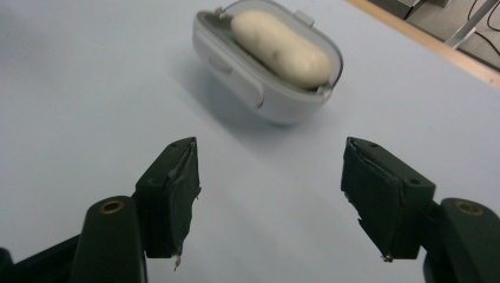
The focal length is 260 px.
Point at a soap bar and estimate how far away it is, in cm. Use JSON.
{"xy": [294, 58], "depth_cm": 17.7}
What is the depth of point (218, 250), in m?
0.17
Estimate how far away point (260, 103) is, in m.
0.18
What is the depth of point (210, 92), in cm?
24.1
